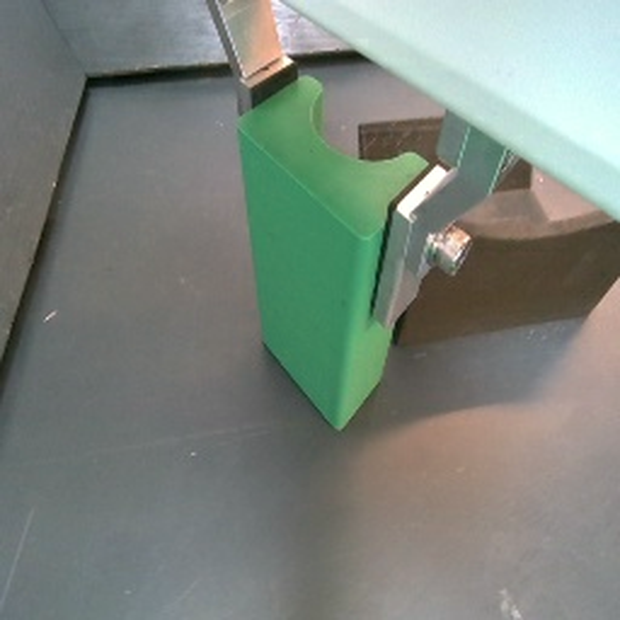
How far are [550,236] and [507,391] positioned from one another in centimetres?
6.4

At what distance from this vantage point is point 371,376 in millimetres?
190

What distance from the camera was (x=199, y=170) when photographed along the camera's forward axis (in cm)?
27.6

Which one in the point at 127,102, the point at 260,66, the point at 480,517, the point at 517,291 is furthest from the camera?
the point at 127,102

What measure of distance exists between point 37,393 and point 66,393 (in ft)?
0.050

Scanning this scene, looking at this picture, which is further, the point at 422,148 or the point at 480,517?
the point at 422,148

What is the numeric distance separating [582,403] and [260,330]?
0.568ft

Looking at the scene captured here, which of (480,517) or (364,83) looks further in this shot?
(364,83)

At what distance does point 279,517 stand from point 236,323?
0.084 meters

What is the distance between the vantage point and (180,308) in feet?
0.723

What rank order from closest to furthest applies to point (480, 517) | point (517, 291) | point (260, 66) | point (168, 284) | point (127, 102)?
point (260, 66) < point (480, 517) < point (517, 291) < point (168, 284) < point (127, 102)

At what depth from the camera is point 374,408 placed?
0.637ft

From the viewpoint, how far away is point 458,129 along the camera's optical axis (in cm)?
9.4

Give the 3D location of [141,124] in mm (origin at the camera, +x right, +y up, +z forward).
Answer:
(-128, 112, 300)

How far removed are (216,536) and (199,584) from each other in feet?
0.050

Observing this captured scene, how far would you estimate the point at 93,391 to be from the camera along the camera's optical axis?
19.6 centimetres

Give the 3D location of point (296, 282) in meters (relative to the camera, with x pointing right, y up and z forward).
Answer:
(-0.003, 0.010, 0.160)

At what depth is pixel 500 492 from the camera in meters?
0.175

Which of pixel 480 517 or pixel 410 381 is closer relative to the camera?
pixel 480 517

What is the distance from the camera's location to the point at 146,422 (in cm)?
18.9

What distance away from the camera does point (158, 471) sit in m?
0.178

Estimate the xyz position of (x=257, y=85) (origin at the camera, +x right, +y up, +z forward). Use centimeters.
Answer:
(-1.7, 6.5, 14.4)

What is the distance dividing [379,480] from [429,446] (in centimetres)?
2.9
